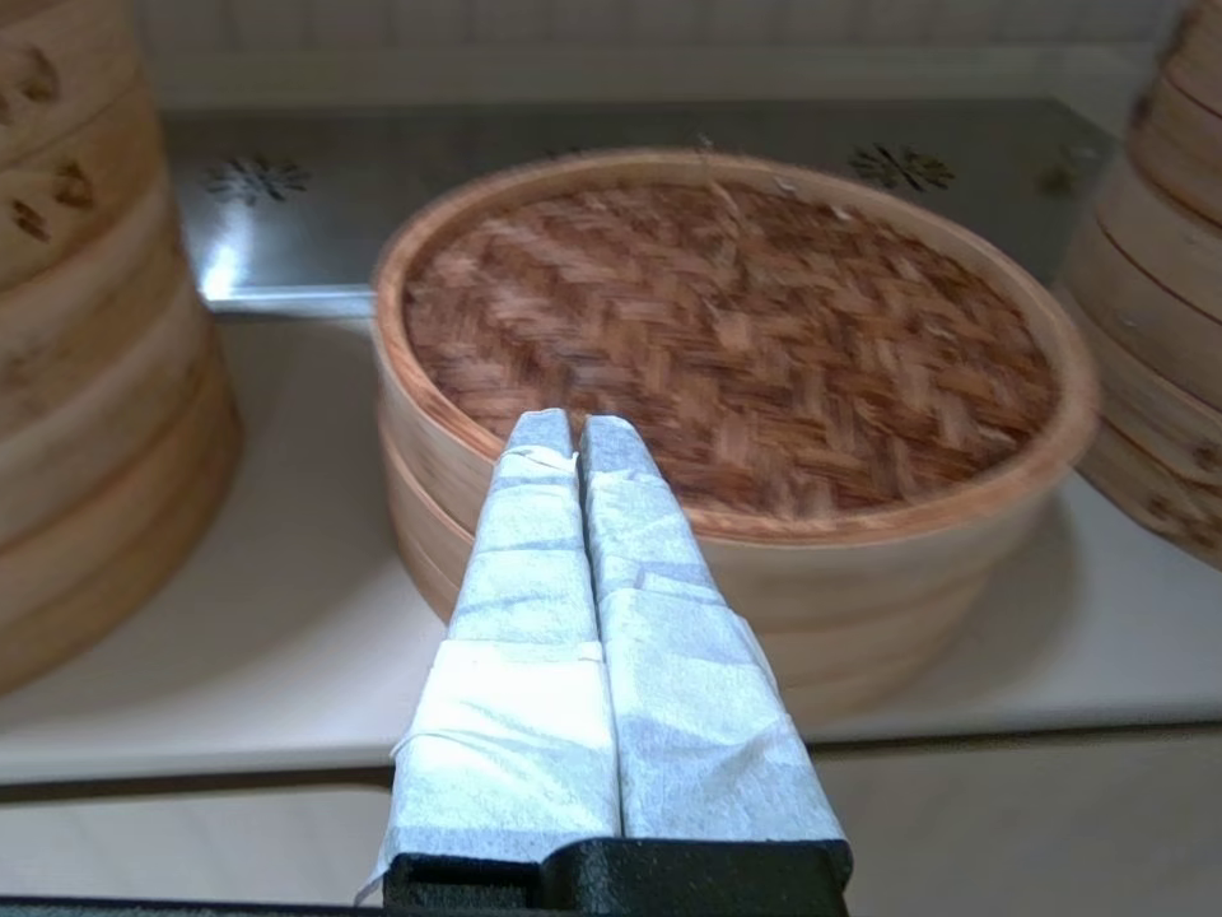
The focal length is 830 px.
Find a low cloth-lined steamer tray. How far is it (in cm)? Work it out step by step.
Position in the image: (707, 294)
Edges: (376, 289), (1032, 525)
Span in the image = √((1032 - 376)² + (525 - 289)²) = 697 px
Physical span ≈ 25.1 cm
Depth = focal length × physical span / span in the image = 830 × 25.1 / 697 = 29.9 cm
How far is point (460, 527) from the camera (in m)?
0.302
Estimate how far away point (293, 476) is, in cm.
40.9
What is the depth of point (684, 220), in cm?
37.6
